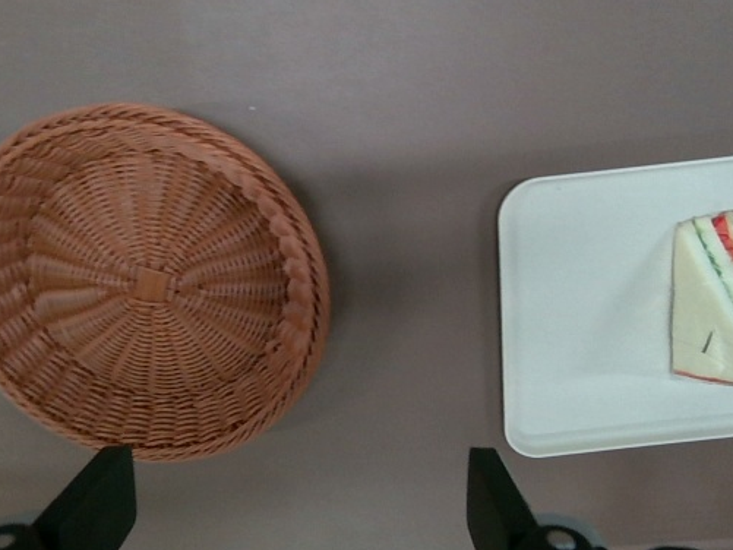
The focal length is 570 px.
Q1. Say the depth of the point at (505, 299).
a. 66.0 inches
b. 10.7 inches
c. 19.6 inches
d. 36.0 inches
A1. c. 19.6 inches

Q2. How far apart, point to point, are the point at (367, 495) and the point at (341, 381)?
a. 5.1 inches
b. 8.8 inches
A2. a. 5.1 inches

Q3. Determine whether the point at (474, 324) is positioned at a distance of less than 10 inches from the camera.
a. No
b. Yes
A3. a. No

Q4. Please determine how far apart the point at (474, 324) and the point at (25, 135) are.
a. 28.5 inches
b. 4.3 inches
c. 15.1 inches
d. 8.0 inches
A4. c. 15.1 inches

Q5. Kindly provide the distance between the point at (711, 217) and the point at (505, 299).
a. 3.3 inches
b. 15.6 inches
c. 7.2 inches
d. 33.6 inches
A5. c. 7.2 inches

Q6. Where along the depth axis is the point at (367, 495), counting from the camera?
a. 22.1 inches
b. 39.3 inches
c. 70.0 inches
d. 124.7 inches
A6. a. 22.1 inches

Q7. So is the point at (126, 514) further from the camera than 7.4 inches, would you say?
a. No
b. Yes
A7. a. No

